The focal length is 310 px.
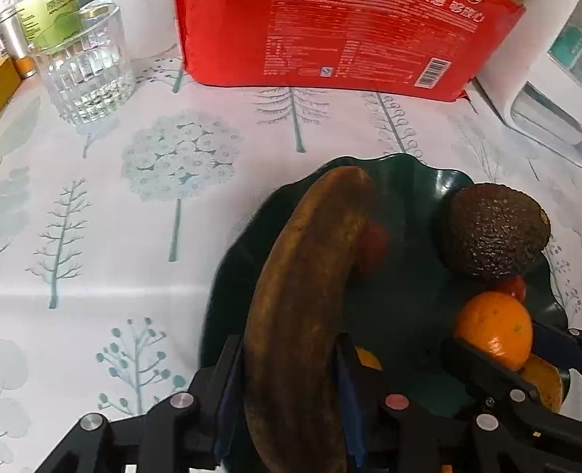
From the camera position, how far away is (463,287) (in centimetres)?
17.2

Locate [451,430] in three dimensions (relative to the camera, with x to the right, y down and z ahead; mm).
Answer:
(45, 51, 63)

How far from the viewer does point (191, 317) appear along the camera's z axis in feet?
0.499

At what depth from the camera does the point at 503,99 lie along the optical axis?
0.261m

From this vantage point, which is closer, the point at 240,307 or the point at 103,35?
the point at 240,307

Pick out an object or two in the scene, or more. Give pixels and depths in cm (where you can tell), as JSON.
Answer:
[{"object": "brown overripe banana", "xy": [301, 328], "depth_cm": 10.0}, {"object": "tree-print tablecloth", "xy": [61, 253], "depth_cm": 15.6}, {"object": "glass", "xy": [86, 74]}, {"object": "dark green leaf-shaped plate", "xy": [406, 288], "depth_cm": 16.7}, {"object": "large orange", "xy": [493, 335], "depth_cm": 11.5}]

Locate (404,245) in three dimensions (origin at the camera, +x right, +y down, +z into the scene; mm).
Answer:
(69, 4, 179)

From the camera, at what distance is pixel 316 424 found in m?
0.094

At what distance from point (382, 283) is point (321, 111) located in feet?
0.488

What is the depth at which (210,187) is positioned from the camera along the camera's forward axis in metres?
0.190

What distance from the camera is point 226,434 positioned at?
0.069 meters

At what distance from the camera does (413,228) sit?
7.23 inches

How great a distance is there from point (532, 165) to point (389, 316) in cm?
27.8

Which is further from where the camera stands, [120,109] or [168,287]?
[120,109]

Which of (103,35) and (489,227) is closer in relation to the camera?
(489,227)

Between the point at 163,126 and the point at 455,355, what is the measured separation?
241 millimetres

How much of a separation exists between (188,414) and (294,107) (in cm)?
22.8

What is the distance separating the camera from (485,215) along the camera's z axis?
13.8 cm
